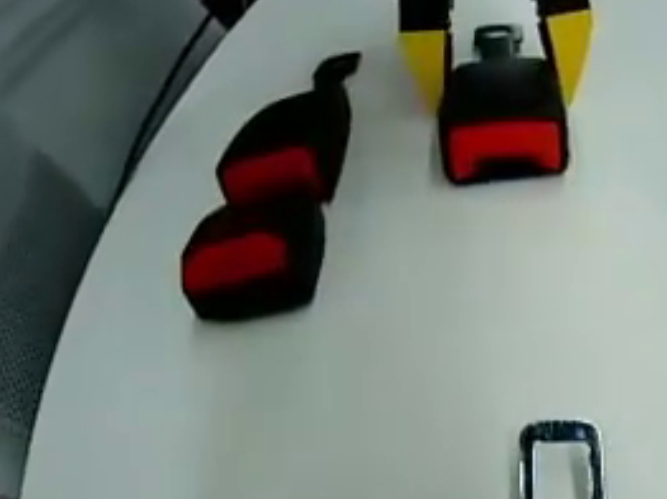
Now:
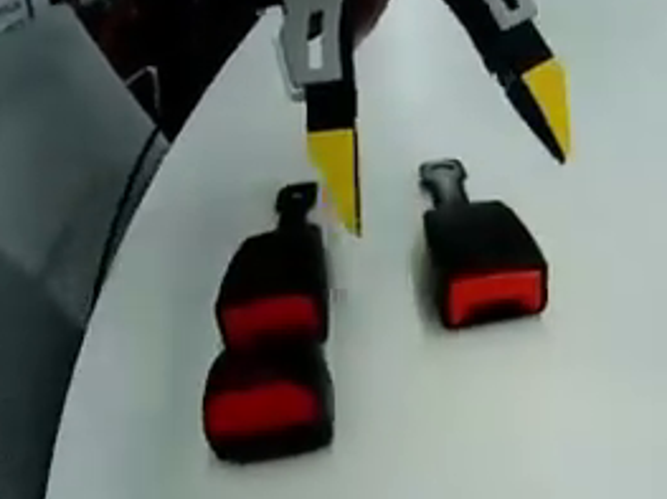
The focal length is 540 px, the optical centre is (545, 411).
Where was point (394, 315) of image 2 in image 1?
[406, 173]
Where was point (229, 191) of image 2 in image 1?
[276, 68]
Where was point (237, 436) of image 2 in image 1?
[211, 289]
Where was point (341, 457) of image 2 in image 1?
[317, 311]
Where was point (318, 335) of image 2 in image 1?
[322, 195]
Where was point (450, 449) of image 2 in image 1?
[430, 308]
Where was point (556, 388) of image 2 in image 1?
[564, 251]
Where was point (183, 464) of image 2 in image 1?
[174, 321]
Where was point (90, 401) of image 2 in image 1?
[109, 268]
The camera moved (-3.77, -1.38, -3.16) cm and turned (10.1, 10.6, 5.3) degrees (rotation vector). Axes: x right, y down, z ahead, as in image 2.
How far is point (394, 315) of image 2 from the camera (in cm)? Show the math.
In image 1: (406, 173)
Lens distortion: too large to triangulate
Estimated depth ≈ 25.1 cm
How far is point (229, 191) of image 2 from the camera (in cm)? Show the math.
In image 1: (276, 68)
Lens distortion: too large to triangulate
Estimated depth ≈ 32.4 cm
